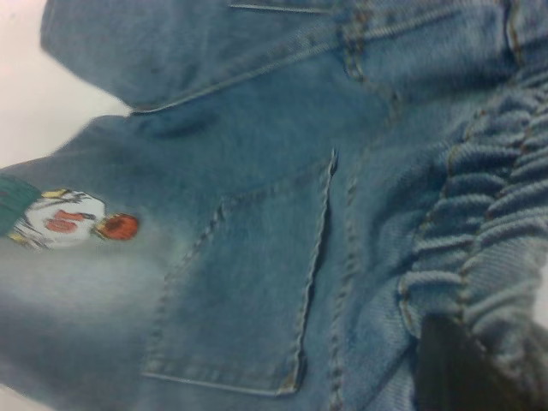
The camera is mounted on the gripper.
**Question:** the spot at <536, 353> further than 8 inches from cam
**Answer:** No

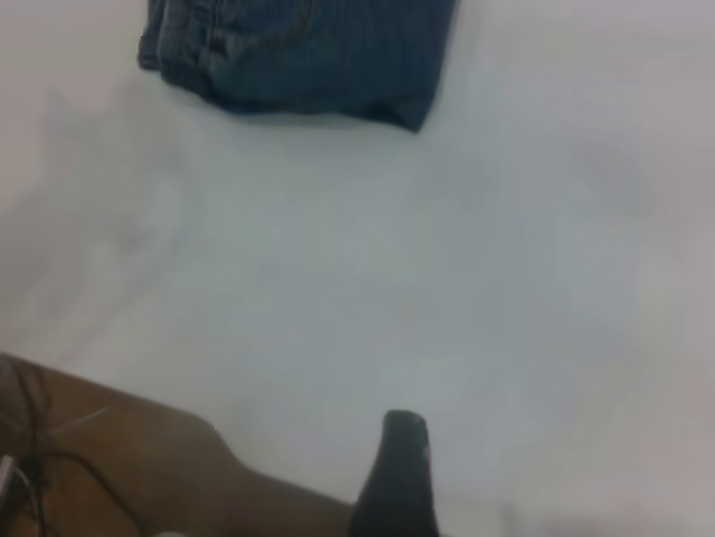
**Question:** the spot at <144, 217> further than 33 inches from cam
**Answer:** No

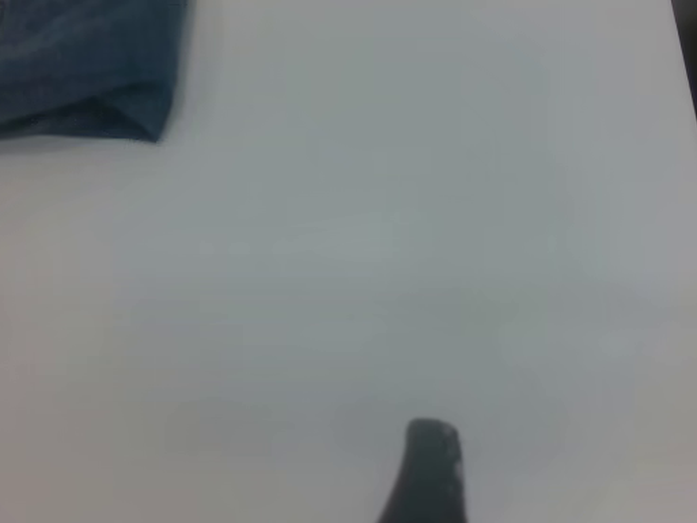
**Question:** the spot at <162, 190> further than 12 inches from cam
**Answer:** Yes

